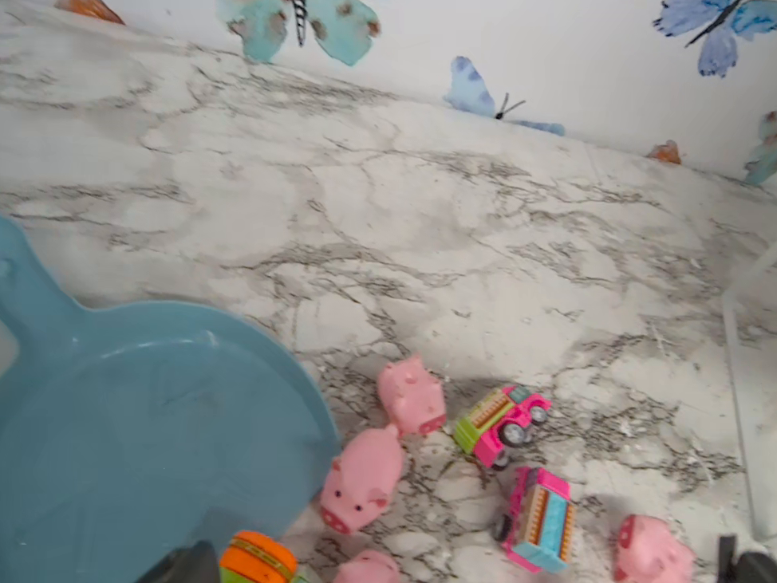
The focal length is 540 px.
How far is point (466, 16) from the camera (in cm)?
45.6
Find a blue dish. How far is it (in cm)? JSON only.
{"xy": [120, 443], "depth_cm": 24.4}
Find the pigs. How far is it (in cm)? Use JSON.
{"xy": [360, 482], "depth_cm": 24.9}
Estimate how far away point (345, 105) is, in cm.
45.9
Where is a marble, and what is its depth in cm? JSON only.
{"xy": [434, 242], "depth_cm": 39.3}
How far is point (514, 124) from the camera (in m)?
0.533
